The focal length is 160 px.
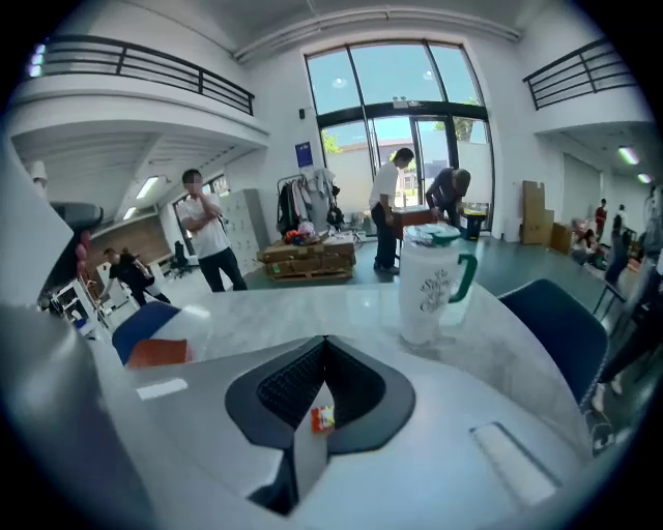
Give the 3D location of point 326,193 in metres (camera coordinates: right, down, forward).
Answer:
(-0.036, -1.088, 2.398)

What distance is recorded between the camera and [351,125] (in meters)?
2.33

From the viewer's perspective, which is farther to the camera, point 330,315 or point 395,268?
point 395,268

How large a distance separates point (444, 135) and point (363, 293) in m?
3.44

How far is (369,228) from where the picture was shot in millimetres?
3121

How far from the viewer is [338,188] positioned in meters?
2.43

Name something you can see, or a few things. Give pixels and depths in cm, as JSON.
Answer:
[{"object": "cup", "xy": [430, 283], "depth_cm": 20.7}]

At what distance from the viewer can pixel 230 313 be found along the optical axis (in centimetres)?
46.0

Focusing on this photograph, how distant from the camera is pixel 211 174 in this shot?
2.98 meters

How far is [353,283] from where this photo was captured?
5.971 ft

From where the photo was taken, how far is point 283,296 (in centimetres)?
52.0

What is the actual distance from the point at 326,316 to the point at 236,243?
340.0cm

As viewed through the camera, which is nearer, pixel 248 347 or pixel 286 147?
pixel 248 347

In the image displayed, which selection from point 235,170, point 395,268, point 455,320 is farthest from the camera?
point 235,170

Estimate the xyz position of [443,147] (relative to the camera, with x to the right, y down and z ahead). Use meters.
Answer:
(2.075, -2.053, 2.086)

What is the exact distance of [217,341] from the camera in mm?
347

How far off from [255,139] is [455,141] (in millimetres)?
3559

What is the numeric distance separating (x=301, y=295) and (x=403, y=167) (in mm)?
1680
